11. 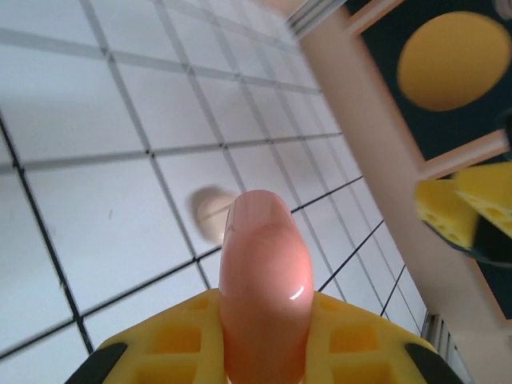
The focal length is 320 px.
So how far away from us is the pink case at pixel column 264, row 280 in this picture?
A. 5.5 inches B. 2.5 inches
B
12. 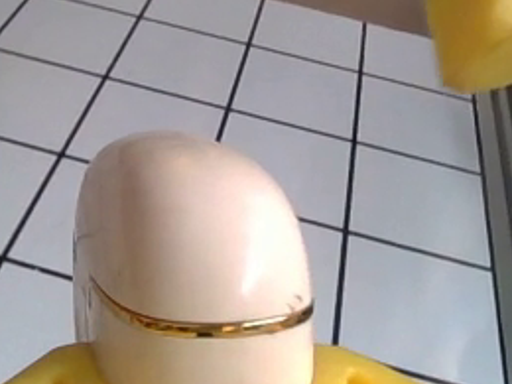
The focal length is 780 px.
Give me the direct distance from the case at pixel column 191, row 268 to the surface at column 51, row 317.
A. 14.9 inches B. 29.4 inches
A
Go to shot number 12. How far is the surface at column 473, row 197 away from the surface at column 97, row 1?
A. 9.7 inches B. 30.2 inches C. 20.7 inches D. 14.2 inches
D
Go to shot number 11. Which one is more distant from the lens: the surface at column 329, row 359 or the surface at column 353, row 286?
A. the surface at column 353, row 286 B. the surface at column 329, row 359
A
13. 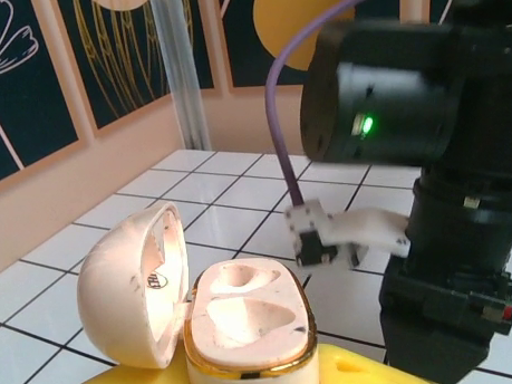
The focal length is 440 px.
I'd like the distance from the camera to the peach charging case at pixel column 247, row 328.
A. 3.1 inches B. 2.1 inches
A
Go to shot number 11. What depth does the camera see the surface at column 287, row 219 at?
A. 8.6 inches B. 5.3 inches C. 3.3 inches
C
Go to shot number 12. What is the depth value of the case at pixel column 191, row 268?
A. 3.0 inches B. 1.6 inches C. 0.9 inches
A
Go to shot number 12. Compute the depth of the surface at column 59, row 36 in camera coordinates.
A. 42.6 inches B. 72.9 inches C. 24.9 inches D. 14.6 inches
C
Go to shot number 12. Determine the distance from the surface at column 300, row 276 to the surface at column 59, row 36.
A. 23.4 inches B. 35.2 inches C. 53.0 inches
A
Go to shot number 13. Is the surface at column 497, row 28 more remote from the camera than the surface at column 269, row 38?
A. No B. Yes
A
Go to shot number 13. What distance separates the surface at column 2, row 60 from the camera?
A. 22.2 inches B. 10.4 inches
A
